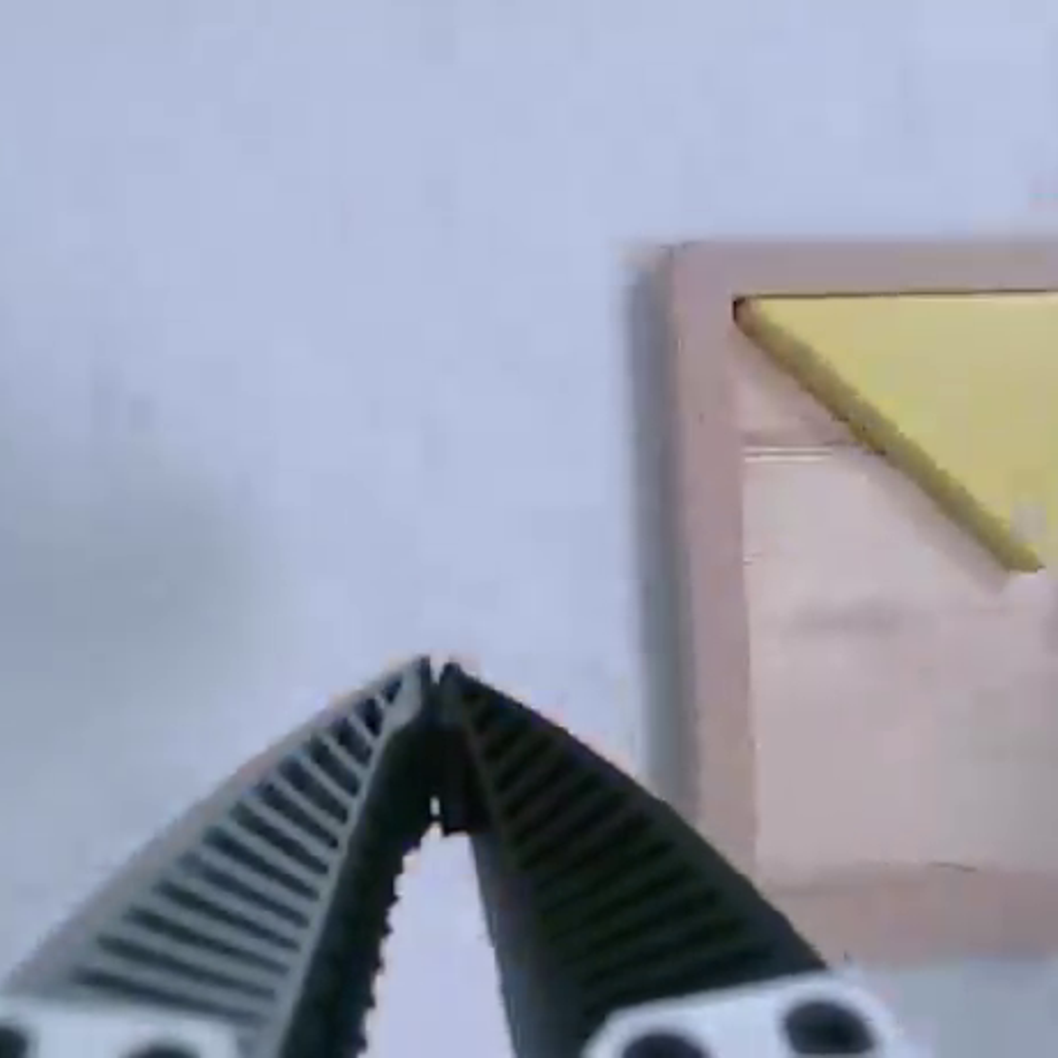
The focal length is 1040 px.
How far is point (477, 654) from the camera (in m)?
0.170
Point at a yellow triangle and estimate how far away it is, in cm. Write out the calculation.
Pixel: (1001, 403)
Opposite edges: (983, 294), (986, 546)
Apparent span = √((986 − 983)² + (546 − 294)²) = 252 px
True span ≈ 4.1 cm
Depth = focal length × true span / apparent span = 1040 × 4.1 / 252 = 16.9 cm
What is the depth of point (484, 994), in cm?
16.9
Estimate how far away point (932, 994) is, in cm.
17.5
